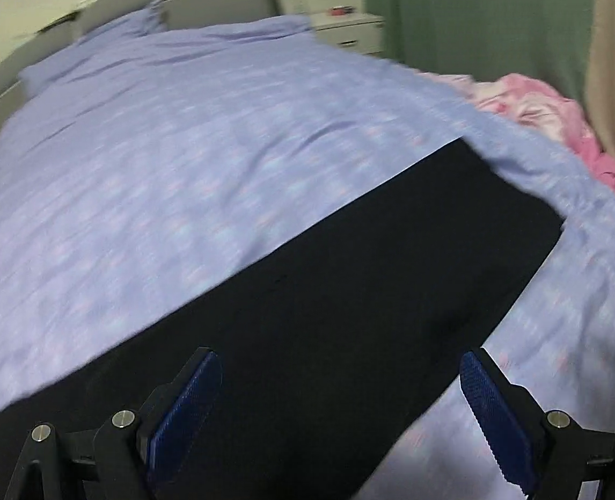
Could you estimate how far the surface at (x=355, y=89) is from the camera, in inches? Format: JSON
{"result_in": 24.0}

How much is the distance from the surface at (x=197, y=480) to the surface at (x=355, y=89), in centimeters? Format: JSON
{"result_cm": 67.7}

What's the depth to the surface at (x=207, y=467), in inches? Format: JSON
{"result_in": 8.6}

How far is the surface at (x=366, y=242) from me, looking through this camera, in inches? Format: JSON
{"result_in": 13.9}

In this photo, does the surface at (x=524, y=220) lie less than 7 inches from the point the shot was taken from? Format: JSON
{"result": false}

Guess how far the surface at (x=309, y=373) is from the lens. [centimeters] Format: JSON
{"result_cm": 26.7}

